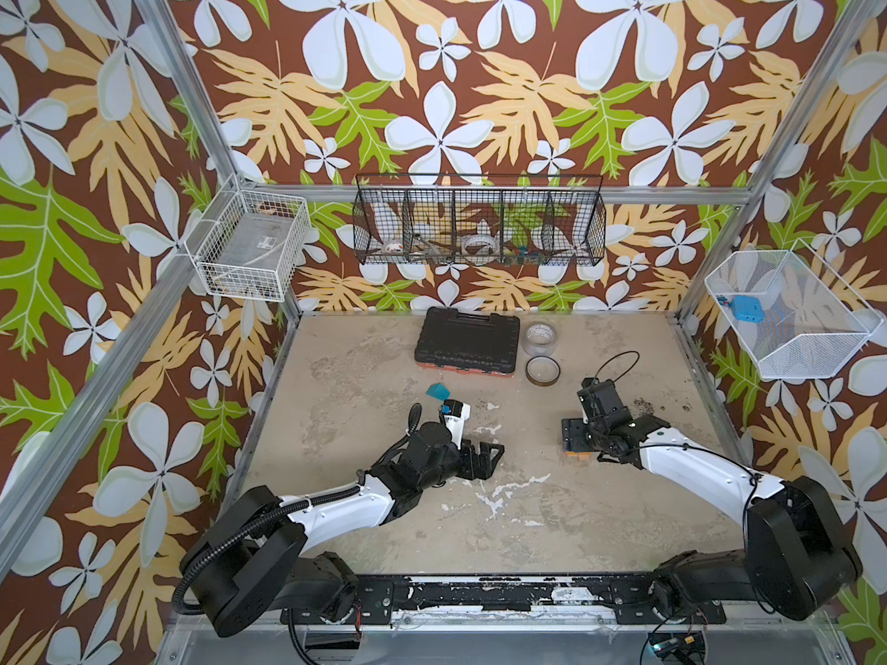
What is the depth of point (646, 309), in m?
1.268
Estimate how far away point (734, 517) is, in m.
0.487
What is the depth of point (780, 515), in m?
0.432
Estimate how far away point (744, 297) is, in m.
0.905
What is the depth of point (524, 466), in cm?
92.7
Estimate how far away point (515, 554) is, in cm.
81.0
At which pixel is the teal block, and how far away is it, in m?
(437, 390), 1.031 m
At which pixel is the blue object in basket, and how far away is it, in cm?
(746, 308), 87.3 cm
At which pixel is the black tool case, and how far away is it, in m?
(483, 344), 1.087 m
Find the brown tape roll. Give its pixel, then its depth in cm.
(541, 371), 109.3 cm
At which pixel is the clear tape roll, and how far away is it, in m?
(540, 338), 1.164 m
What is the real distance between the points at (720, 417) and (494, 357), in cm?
60.3
